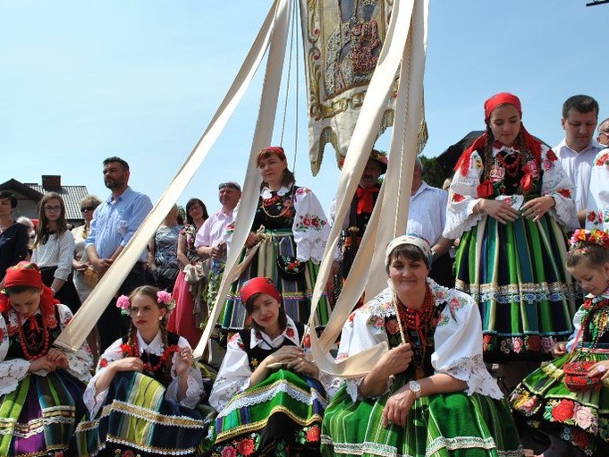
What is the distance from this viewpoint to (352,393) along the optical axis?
300 centimetres

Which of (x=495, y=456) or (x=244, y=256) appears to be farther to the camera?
(x=244, y=256)

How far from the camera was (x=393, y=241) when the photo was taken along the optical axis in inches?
121

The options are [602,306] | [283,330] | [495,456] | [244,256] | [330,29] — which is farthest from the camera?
[330,29]

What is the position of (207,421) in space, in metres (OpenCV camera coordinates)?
(-0.49, 0.96, 3.60)

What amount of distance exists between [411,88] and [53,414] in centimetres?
244

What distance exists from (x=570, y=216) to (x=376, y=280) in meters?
1.18

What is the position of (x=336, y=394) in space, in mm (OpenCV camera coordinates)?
(140, 721, 3115)

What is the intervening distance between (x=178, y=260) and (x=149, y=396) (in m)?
2.97

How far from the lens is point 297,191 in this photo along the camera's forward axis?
4.73m

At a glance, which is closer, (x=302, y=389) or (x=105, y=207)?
(x=302, y=389)

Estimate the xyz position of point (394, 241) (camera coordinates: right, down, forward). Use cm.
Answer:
(38, 6, 303)

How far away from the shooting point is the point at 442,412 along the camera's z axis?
2.73 meters

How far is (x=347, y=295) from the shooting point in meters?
3.23

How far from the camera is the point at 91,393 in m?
3.64

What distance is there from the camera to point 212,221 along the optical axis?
5.90m

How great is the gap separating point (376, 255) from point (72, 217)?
134 ft

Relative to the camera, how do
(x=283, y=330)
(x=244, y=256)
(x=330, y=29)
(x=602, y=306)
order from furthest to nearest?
1. (x=330, y=29)
2. (x=244, y=256)
3. (x=283, y=330)
4. (x=602, y=306)

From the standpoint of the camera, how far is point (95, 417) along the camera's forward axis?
11.8ft

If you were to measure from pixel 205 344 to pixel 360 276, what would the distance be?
3.62ft

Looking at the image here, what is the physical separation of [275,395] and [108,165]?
3.01m

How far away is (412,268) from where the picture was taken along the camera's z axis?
2950mm
